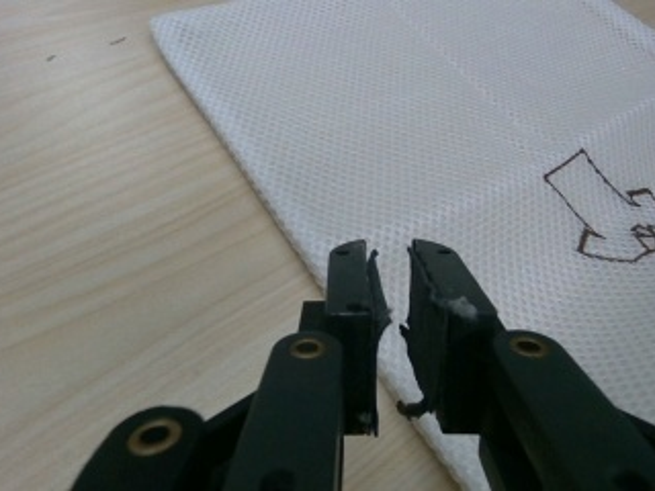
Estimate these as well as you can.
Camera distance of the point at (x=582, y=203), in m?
0.211

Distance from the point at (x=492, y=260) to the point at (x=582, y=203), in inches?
2.5

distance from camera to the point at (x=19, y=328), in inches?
6.3

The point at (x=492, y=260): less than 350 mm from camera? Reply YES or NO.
YES

